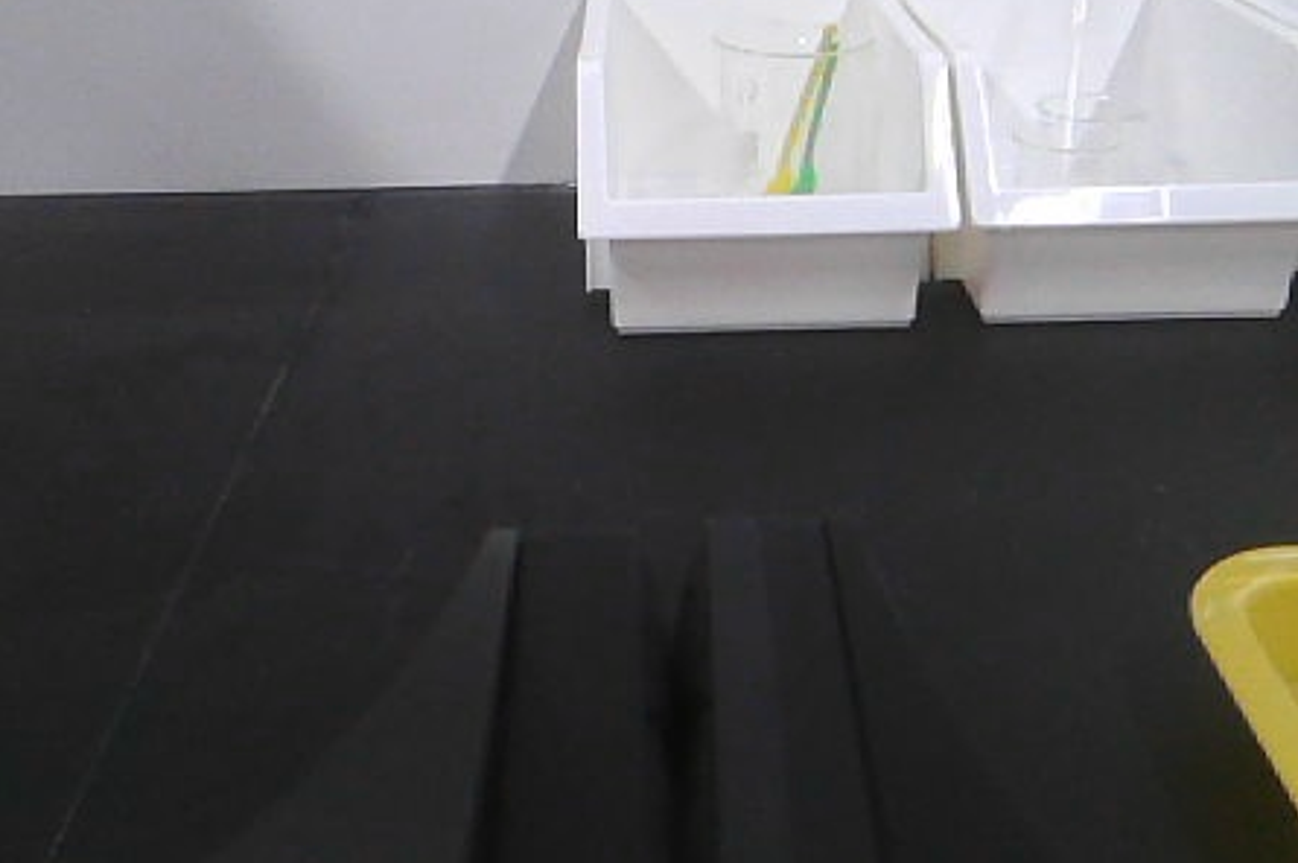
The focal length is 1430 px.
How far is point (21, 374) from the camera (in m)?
0.594
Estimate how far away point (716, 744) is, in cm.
8.6
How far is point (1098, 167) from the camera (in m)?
0.771
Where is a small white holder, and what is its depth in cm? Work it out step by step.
Position in the image: (692, 246)
Edge pixels: (577, 156), (951, 151)
Size in the image = √((951 - 577)² + (156 - 151)²) = 374 px
True size ≈ 15.3 cm
Depth = focal length × true size / size in the image = 1430 × 15.3 / 374 = 58.5 cm
